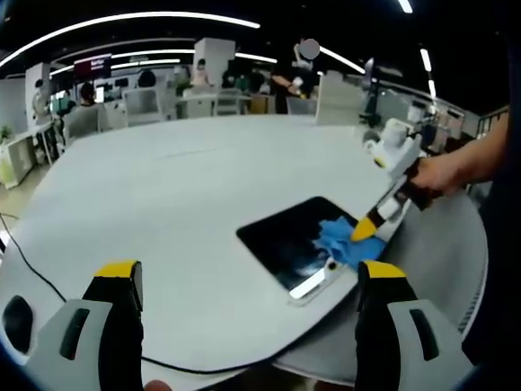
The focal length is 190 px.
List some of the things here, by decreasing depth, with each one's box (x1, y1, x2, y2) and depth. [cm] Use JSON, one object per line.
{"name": "gray office chair", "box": [213, 89, 243, 116], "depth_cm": 320.7}
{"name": "green potted plant", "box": [176, 79, 192, 97], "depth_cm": 282.6}
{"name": "gray office chair", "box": [123, 87, 169, 127], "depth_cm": 174.7}
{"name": "gray office chair", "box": [287, 97, 317, 116], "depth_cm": 166.8}
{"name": "black tablet", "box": [236, 197, 357, 299], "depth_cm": 28.9}

